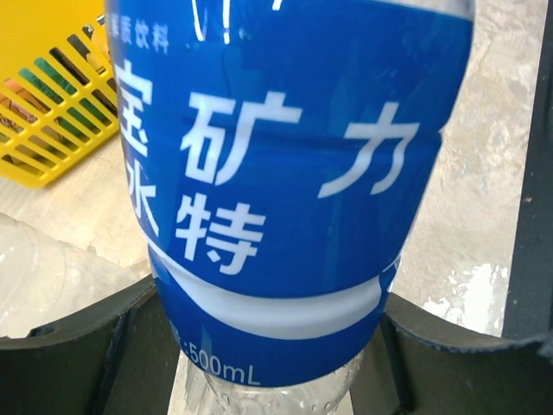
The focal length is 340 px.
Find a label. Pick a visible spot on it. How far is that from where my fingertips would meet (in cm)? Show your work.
Where the fingertips would meet: pixel (263, 266), depth ≈ 14.8 cm
Label: pixel (281, 125), depth ≈ 4.8 cm
Forward = object depth - fingertip depth = 4.8 - 14.8 = -10.0 cm
Right of the fingertips ≈ 0.8 cm
Down from the fingertips ≈ -3.6 cm
Distance = sqrt(forward^2 + right^2 + down^2) = sqrt((-10.0)^2 + 0.8^2 + (-3.6)^2) = 10.7 cm
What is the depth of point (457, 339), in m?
0.07
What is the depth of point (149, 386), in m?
0.10
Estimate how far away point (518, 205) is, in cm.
24.1
